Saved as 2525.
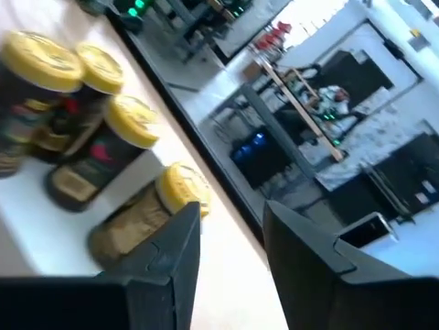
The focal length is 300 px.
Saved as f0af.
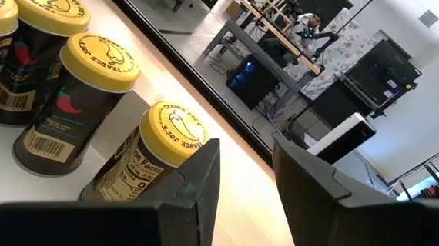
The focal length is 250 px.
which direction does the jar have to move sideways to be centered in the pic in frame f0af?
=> right
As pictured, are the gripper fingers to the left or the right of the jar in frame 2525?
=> right
